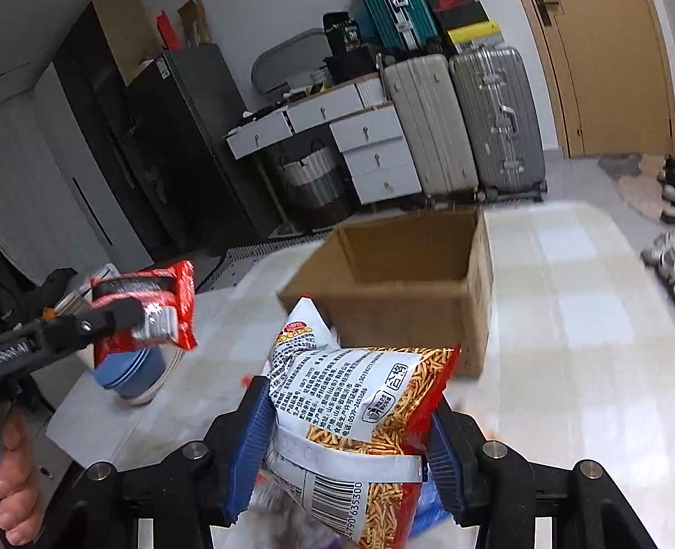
depth reading for the barcode at pixel (334, 503):
0.1 m
deeper of the spot at pixel (62, 232) and the spot at pixel (80, 132):
The spot at pixel (62, 232)
the spot at pixel (109, 60) distance from viewpoint:
1.9 m
